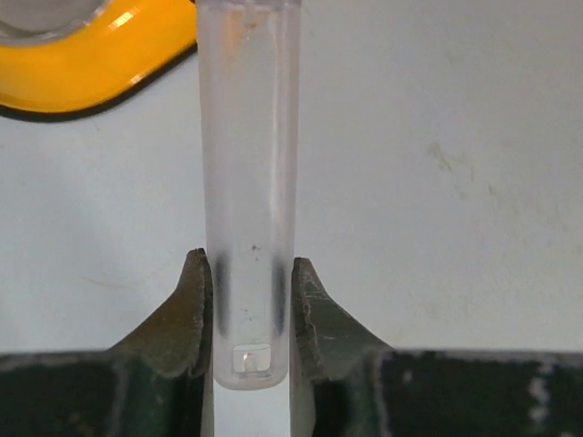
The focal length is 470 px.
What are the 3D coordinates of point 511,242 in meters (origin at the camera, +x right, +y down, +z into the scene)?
(0.168, 0.018, 0.365)

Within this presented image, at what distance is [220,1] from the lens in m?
0.102

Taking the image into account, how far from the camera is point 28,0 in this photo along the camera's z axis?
312 mm

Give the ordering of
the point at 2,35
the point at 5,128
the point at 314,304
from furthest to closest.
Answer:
the point at 5,128 → the point at 2,35 → the point at 314,304

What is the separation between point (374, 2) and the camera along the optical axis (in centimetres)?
34.6

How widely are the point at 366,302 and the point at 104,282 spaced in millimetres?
193

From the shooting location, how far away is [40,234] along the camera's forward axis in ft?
1.077

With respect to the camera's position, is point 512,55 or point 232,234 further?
point 512,55

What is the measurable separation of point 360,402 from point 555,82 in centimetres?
39.9

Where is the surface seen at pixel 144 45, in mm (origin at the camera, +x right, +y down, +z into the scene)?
(-100, -117, 307)

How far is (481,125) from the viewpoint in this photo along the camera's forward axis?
35.8 cm

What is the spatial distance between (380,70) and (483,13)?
9.1 cm

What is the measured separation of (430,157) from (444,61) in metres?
0.073

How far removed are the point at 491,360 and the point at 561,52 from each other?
1.324 feet

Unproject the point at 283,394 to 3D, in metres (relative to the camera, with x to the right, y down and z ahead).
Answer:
(-0.007, 0.131, 0.353)

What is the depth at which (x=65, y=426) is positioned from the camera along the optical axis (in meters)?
0.031

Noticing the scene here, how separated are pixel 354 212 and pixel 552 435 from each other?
0.321 meters

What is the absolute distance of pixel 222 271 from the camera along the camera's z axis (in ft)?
0.408

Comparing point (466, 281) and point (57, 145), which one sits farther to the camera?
point (466, 281)

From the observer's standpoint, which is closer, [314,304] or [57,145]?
[314,304]

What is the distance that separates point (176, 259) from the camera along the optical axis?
0.339m

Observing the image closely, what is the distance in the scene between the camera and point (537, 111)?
14.27 inches

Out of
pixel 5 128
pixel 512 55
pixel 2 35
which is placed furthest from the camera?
pixel 512 55
